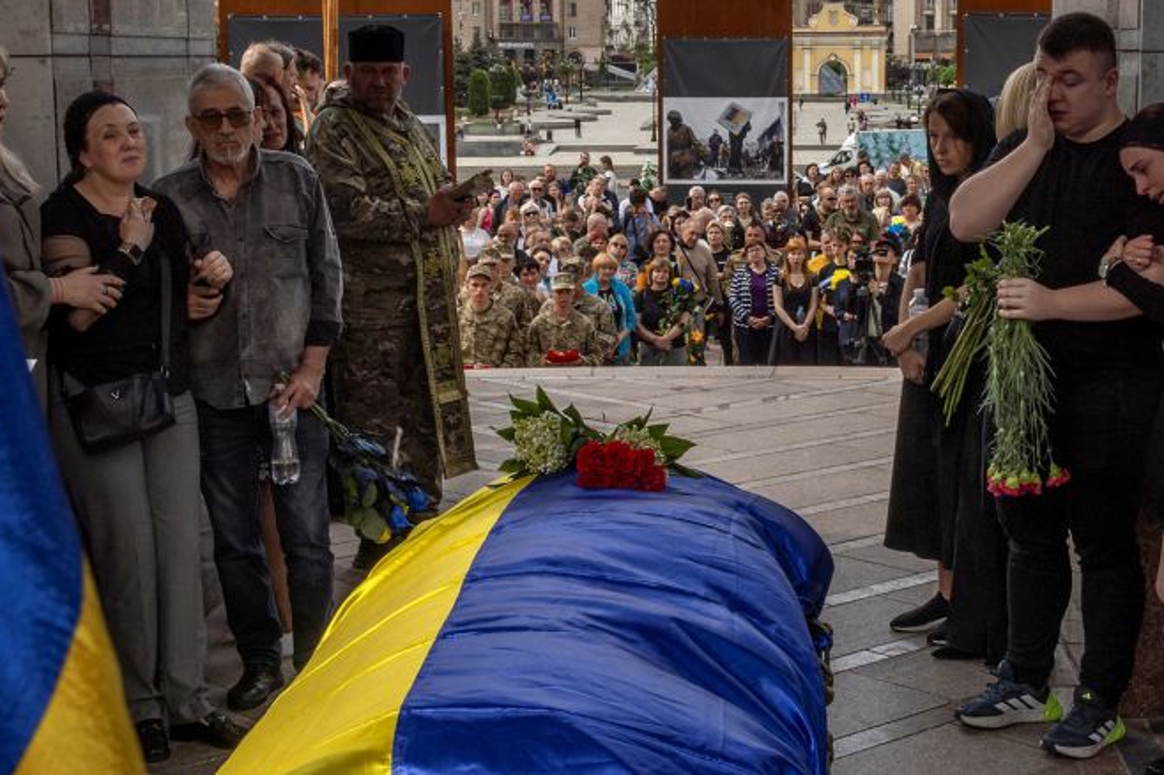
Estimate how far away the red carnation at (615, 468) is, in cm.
570.7
